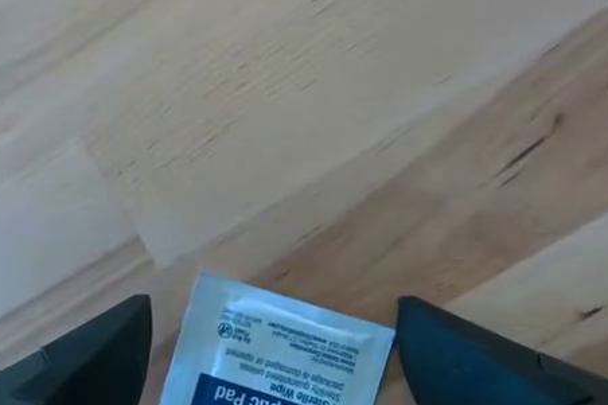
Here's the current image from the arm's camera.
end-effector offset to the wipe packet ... left by 0.5 centimetres, down by 0.6 centimetres, back by 1.7 centimetres
